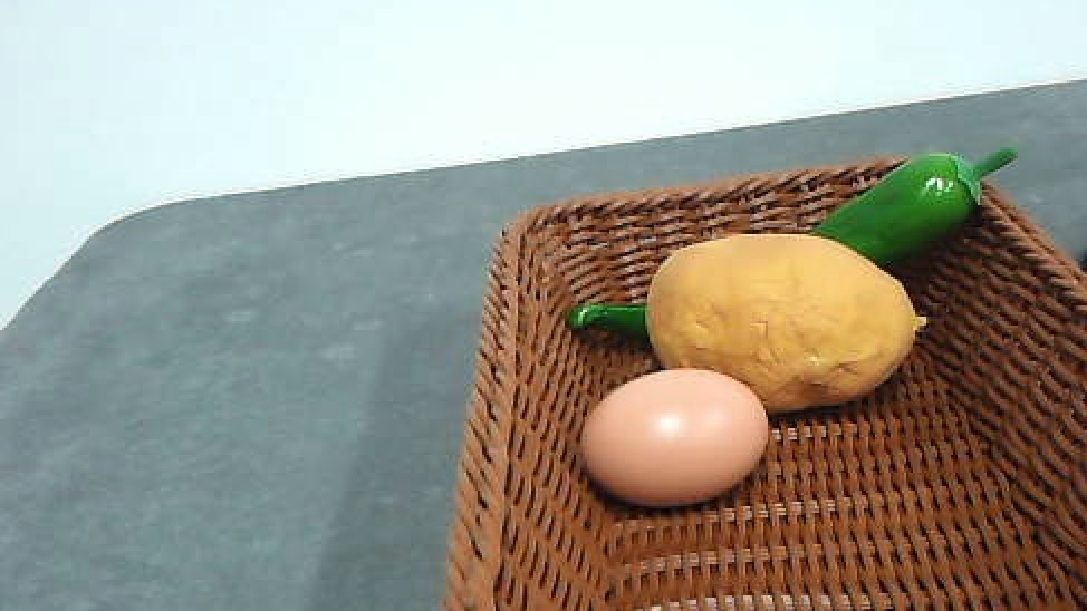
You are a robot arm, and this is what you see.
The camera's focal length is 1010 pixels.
Teleop here, how wide is the pale pink egg-shaped fruit so I can set the jaws?
1: 0.059 m
2: 0.203 m
3: 0.377 m
4: 0.109 m

1

Is the brown wicker basket or the green chili pepper at (929,192) the nearer one?
1: the brown wicker basket
2: the green chili pepper

1

From this vantage point, how far off is the pale pink egg-shaped fruit?
1: 0.307 m
2: 0.567 m

1

